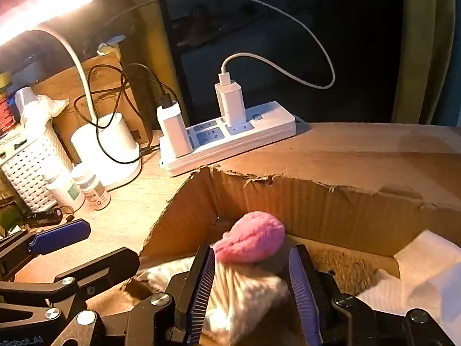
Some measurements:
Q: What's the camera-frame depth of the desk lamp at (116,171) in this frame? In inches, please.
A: Close to 12.8 inches.
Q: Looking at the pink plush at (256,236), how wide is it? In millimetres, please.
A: Around 43 millimetres, I'd say.
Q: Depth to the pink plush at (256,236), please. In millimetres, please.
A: It's about 160 millimetres away.
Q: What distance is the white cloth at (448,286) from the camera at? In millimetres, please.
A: 107 millimetres or so.
